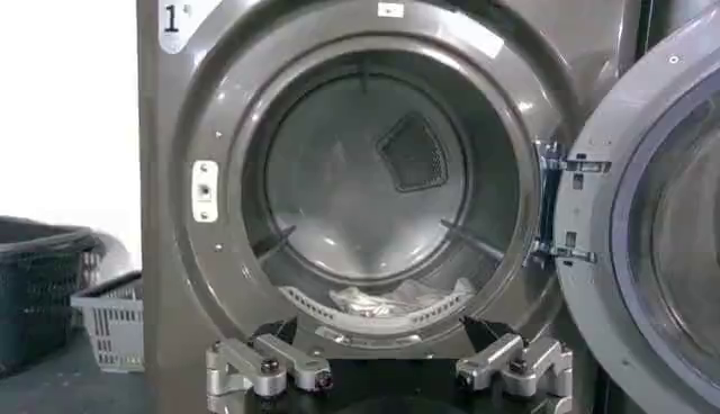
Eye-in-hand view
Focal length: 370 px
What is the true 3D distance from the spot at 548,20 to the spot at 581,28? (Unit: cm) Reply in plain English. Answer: Straight-line distance, the spot at 548,20 to the spot at 581,28: 1.8cm.
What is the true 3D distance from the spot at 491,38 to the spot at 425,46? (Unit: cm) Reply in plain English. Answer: Straight-line distance, the spot at 491,38 to the spot at 425,46: 3.3cm.
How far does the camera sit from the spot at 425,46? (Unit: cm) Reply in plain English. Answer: The depth of the spot at 425,46 is 19.0cm.
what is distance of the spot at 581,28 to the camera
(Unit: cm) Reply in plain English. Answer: The spot at 581,28 lies at roughly 18.4cm from the camera.
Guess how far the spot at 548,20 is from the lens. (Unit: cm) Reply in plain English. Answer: The spot at 548,20 lies at roughly 18.2cm from the camera.
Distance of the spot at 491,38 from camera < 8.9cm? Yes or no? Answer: No
